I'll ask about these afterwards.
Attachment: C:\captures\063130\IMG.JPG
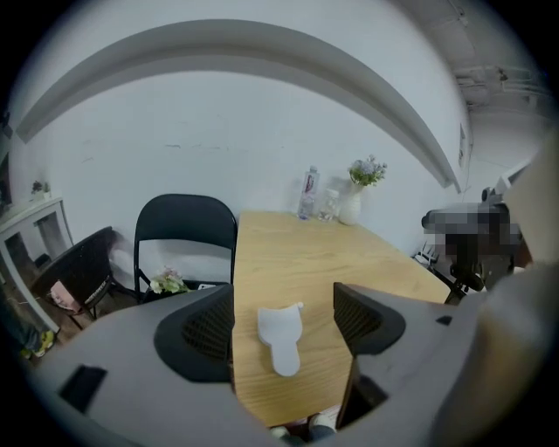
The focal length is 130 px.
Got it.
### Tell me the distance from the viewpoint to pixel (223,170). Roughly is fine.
48 cm

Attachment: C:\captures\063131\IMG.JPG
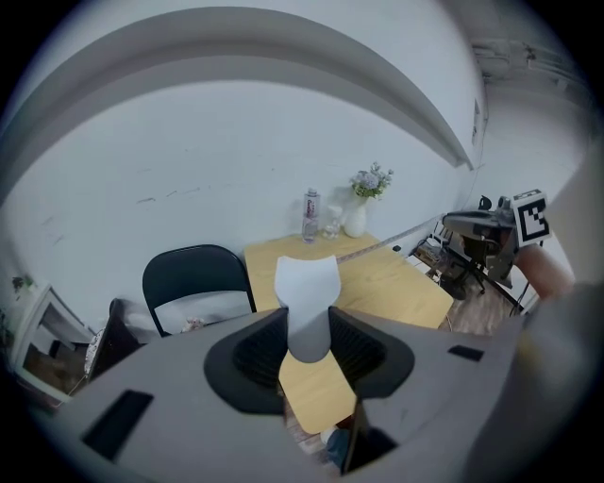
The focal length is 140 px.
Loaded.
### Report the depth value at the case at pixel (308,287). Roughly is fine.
12 cm

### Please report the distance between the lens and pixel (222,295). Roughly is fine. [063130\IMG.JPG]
7 cm

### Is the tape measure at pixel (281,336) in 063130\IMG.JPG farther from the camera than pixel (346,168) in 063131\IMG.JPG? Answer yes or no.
no

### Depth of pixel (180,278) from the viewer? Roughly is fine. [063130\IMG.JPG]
46 cm

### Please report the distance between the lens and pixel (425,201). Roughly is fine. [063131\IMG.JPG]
109 cm

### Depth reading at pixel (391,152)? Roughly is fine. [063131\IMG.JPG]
64 cm

